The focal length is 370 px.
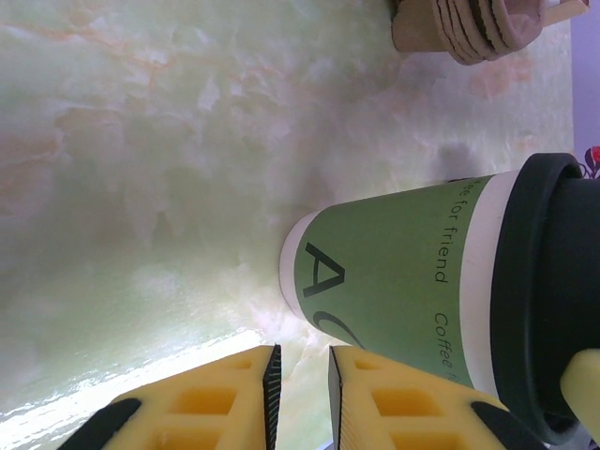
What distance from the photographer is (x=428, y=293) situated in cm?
11.0

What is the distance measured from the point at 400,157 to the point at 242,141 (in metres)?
0.127

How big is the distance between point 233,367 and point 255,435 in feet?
0.055

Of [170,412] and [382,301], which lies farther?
[382,301]

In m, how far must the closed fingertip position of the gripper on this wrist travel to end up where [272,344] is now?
0.089

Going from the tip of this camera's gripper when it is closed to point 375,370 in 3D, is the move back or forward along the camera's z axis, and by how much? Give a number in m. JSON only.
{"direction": "back", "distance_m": 0.021}

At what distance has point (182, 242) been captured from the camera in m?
0.148

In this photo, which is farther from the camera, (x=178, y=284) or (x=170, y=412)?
(x=178, y=284)

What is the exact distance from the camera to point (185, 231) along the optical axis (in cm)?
14.8

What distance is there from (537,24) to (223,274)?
241 mm

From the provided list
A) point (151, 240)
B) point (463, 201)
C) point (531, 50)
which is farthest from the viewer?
point (531, 50)

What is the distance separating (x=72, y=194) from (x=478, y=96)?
33.7cm

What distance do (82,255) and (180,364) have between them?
57 millimetres

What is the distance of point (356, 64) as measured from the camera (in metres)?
0.219

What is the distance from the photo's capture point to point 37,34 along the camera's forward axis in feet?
0.377

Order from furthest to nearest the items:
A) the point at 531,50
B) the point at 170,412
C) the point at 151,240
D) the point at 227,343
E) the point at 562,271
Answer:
the point at 531,50 > the point at 227,343 > the point at 151,240 > the point at 562,271 > the point at 170,412

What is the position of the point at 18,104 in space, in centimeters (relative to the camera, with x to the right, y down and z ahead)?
(-8.6, -3.7, 11.2)

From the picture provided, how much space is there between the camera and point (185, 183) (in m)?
0.148

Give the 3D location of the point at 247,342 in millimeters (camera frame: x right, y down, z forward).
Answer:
(-24, 54, 169)

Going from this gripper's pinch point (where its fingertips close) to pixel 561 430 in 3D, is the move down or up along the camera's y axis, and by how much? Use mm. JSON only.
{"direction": "down", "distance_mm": 29}

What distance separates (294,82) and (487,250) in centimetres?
13.0

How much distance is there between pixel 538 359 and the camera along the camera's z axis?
0.093m

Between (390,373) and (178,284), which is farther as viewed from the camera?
(178,284)

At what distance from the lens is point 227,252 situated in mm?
161

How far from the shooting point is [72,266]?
0.122 meters

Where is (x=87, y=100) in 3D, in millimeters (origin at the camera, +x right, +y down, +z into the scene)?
(-72, -42, 124)

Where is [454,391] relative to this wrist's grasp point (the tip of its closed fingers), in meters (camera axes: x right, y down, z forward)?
(0.026, 0.000, -0.030)
